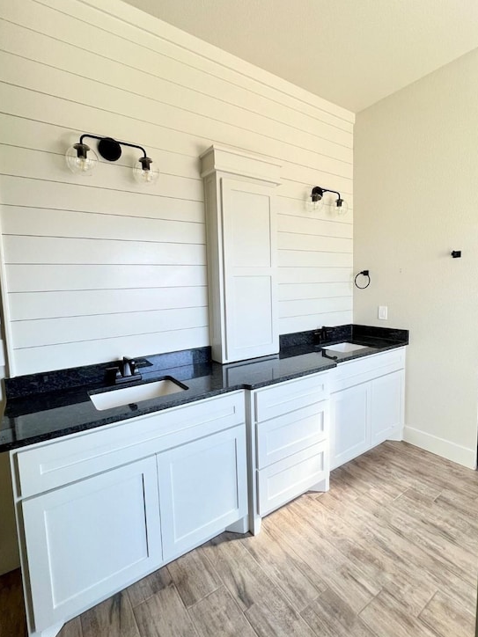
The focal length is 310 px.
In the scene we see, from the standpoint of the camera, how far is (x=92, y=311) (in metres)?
1.81

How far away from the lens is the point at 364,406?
246 cm

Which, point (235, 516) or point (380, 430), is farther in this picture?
point (380, 430)

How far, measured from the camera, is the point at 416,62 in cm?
228

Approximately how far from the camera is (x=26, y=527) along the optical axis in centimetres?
122

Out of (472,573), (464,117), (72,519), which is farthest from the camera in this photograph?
(464,117)

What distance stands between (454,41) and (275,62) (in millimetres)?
1205

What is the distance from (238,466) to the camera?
178 centimetres

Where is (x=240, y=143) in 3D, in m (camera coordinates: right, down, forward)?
(0.01, -1.29, 2.29)

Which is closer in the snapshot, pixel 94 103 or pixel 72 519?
pixel 72 519

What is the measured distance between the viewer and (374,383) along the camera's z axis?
2.51 m

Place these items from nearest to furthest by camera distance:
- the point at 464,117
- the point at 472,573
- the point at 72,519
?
the point at 72,519 → the point at 472,573 → the point at 464,117

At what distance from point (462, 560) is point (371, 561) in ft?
1.56

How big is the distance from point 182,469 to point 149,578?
0.61 meters

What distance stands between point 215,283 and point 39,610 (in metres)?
1.77

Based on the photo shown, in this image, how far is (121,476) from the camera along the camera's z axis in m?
1.41

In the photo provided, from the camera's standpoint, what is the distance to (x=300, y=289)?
274 centimetres

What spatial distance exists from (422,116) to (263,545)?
10.7 ft

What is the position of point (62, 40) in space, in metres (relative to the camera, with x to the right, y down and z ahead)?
(-0.93, -1.48, 1.62)

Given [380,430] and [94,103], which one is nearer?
[94,103]

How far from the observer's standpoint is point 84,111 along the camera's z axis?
5.62 ft

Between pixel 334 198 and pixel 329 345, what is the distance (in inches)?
53.5

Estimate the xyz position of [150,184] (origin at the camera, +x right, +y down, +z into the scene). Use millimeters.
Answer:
(-549, -837, 1932)
